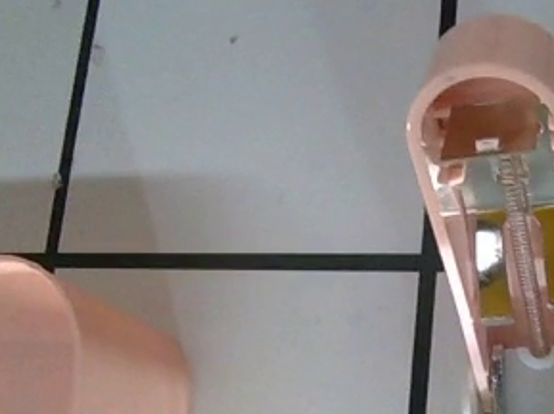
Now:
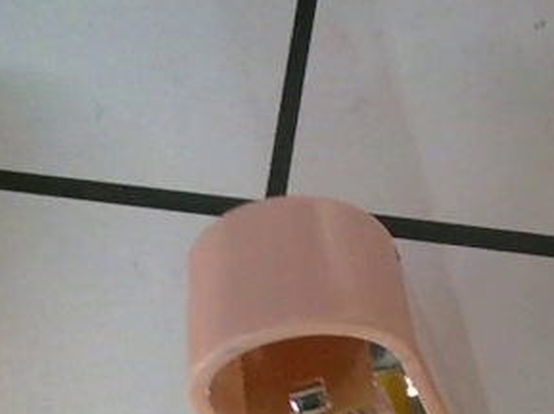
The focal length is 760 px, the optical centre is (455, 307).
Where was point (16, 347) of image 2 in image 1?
[228, 397]
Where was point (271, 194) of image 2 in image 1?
[426, 250]
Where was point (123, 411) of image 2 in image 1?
out of view
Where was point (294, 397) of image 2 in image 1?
moved
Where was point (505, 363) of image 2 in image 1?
out of view
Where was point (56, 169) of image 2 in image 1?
[251, 248]
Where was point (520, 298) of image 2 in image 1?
out of view
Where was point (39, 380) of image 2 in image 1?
out of view
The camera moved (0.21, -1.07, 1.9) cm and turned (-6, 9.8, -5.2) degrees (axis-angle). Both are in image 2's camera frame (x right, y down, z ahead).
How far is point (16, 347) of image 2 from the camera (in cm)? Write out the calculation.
Match in image 1: (228, 397)
Lens distortion: small
With the camera's turn undone = (228, 397) rotated by (6, -9.8, 5.2) degrees = (75, 292)
Shift in x = 75 − 16 = 59 px
Pixels from centre = 75 − 455 = -380 px
Depth = (focal length × move right − pixels from centre × move ahead) ÷ shift = (760 × 0.21 − (-380) × 1.9) ÷ 59 = (159.6 − (-722)) ÷ 59 = 881.6 ÷ 59 = 14.9 cm
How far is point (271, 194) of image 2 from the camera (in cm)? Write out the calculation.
Match in image 1: (426, 250)
Lens distortion: small
With the camera's turn undone = (426, 250) rotated by (6, -9.8, 5.2) degrees = (302, 158)
Shift in y = 158 − 194 = -36 px
Pixels from centre = 158 − 307 = -149 px
Depth = (focal length × move down − pixels from centre × move ahead) ÷ shift = (760 × (-1.07) − (-149) × 1.9) ÷ (-36) = (-813.2 − (-283.1)) ÷ (-36) = -530.1 ÷ (-36) = 14.7 cm
